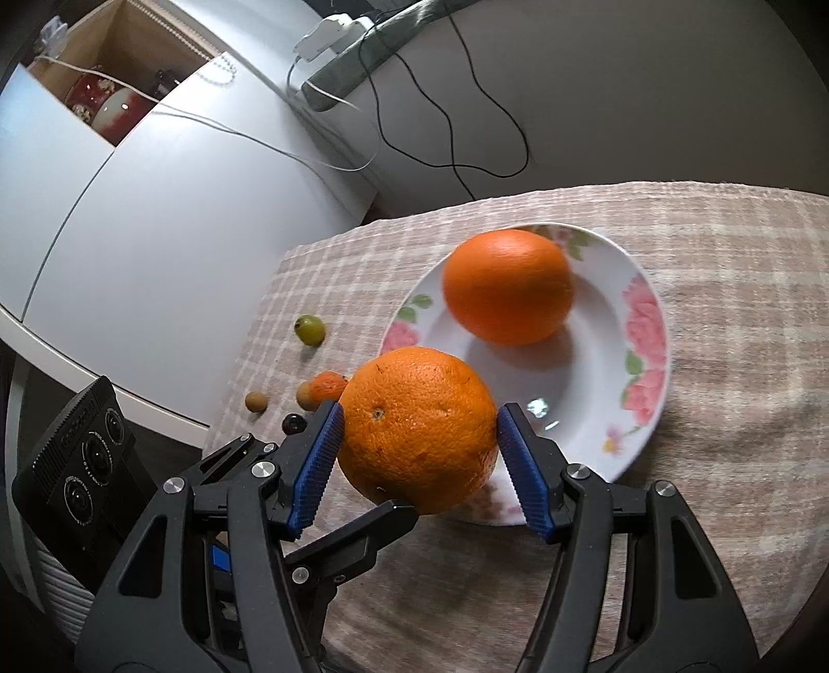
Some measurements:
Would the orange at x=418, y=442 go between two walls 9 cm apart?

Yes.

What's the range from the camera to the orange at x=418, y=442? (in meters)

0.106 m.

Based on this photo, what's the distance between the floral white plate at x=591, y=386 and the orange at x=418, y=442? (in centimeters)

10.2 cm.

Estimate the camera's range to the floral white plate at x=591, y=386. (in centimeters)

14.9 cm.

